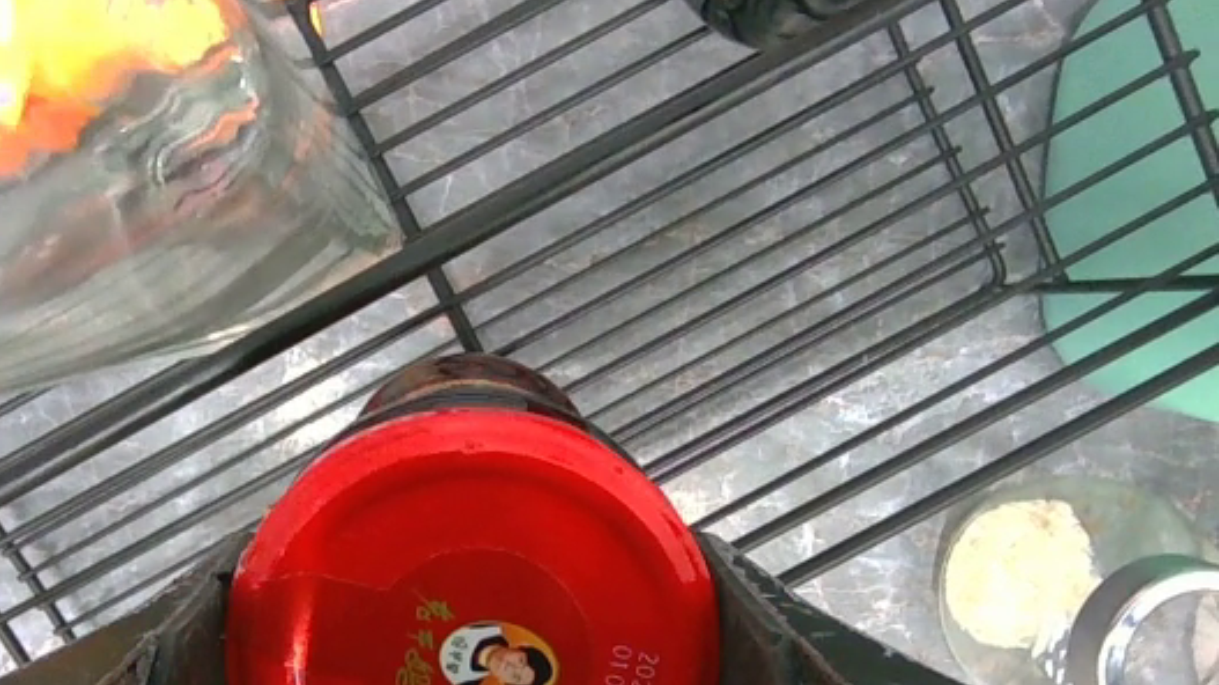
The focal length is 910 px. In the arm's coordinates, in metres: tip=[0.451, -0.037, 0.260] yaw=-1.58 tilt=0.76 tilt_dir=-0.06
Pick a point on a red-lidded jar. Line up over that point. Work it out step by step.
Red-lidded jar: at (475, 642)
Going straight down, the gripper lands at: (478, 560)
Gap right in the image ≈ -0.002 m
Gap up in the image ≈ -0.002 m
Image right, in the arm's axes = (cos(yaw), sin(yaw)) = (cos(-1.58), sin(-1.58)) = (-0.009, -1.000)
Image up, in the arm's axes = (-sin(yaw), cos(yaw)) = (1.000, -0.009)
Move = gap right × image right + gap up × image up = -0.002 × (-0.009, -1.000) + (-0.002) × (1.000, -0.009) = (-0.002, 0.002) m
Goal = tip + move = (0.451, -0.037) + (-0.002, 0.002) = (0.449, -0.035) m
Length of the move = √((-0.002)² + 0.002²) = 0.003 m
Lined up before moving (within 0.02 m)? 0.003 < 0.02, so yes
